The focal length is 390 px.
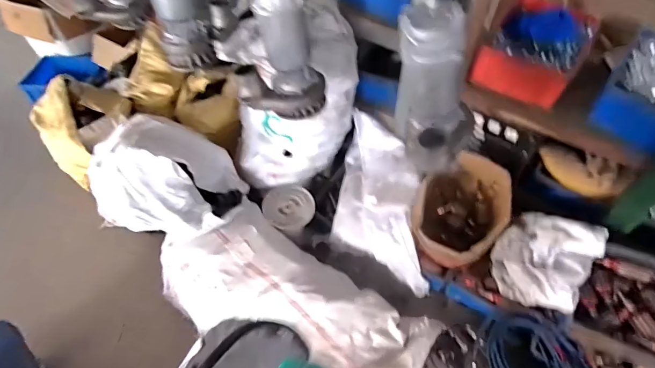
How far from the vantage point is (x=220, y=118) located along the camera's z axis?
5.420 ft

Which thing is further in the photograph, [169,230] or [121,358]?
[121,358]

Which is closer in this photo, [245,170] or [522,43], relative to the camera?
[522,43]

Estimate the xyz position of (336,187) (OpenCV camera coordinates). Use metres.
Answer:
(0.039, 0.015, 1.705)

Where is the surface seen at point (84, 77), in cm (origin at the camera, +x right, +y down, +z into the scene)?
(-145.0, -63.5, 230.7)

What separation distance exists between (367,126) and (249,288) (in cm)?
81.4

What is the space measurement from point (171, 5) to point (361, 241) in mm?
1021

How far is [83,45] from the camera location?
2.375m

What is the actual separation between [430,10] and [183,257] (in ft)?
3.669

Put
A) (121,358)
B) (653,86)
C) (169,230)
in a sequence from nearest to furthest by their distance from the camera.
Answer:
(653,86) → (169,230) → (121,358)

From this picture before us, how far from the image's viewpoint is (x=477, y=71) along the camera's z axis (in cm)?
133.8

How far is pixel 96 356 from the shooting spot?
157.1 cm

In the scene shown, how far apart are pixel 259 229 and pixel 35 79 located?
1897 mm

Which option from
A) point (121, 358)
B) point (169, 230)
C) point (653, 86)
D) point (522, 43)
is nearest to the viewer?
point (653, 86)

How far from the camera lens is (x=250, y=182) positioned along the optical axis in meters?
1.668

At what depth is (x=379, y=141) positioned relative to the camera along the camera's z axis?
5.446 ft

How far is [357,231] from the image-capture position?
1.502 metres

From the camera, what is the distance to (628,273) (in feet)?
4.051

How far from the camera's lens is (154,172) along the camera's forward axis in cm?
129.0

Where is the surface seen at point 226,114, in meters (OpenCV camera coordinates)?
(-0.430, -0.295, 1.645)

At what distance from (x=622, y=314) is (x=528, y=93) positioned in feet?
2.437

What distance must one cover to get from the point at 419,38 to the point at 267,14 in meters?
0.407

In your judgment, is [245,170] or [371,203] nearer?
[371,203]
